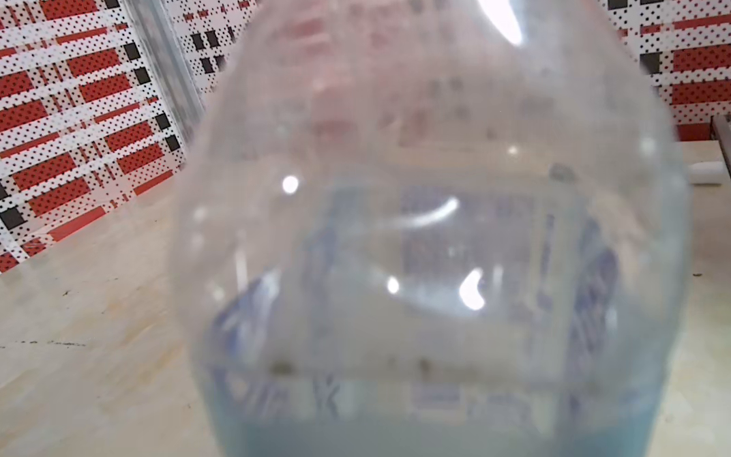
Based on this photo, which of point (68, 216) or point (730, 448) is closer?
point (730, 448)

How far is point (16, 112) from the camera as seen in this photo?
608 millimetres

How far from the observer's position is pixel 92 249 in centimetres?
56.0

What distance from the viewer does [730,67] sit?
1.319ft

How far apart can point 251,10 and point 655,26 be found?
19.82 inches

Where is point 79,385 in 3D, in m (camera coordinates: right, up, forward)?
(-0.192, -0.099, 0.353)

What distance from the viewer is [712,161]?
362mm

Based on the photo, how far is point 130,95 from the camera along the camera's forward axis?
713mm

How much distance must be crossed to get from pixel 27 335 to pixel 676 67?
2.106ft

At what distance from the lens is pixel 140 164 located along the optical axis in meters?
0.734

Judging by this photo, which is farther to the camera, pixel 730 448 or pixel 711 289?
pixel 711 289

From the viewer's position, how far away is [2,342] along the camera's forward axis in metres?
0.436

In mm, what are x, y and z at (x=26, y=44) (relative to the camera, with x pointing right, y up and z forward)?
(-405, 212, 607)

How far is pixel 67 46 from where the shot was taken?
642mm

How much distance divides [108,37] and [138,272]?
377 millimetres

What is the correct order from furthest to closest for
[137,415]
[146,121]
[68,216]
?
[146,121] → [68,216] → [137,415]

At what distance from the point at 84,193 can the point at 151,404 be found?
0.461 meters
